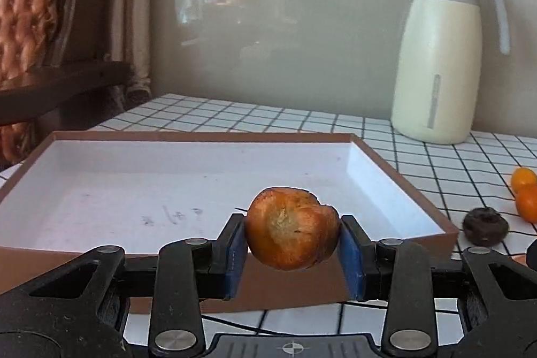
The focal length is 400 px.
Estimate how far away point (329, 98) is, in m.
0.719
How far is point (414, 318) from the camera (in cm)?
6.7
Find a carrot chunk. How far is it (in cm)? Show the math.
Pixel: (292, 228)
Edge pixels: (288, 270), (296, 188)
Size in pixels = √((296 - 288)² + (270 - 188)²) = 82 px
Real size ≈ 2.9 cm
Depth = focal length · real size / size in pixels = 400 · 2.9 / 82 = 14.1 cm
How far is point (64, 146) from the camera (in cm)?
36.1
